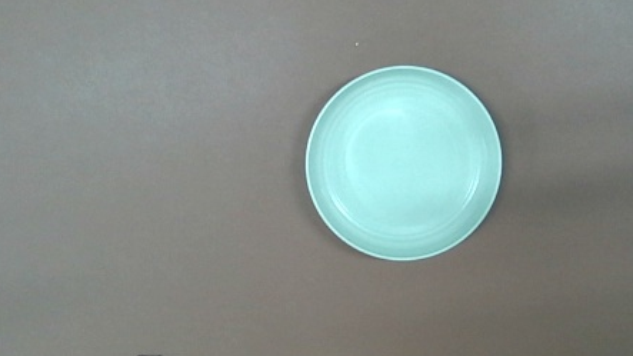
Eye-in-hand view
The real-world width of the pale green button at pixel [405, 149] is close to 18.1 cm.
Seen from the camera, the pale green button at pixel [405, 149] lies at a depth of 53.2 cm.
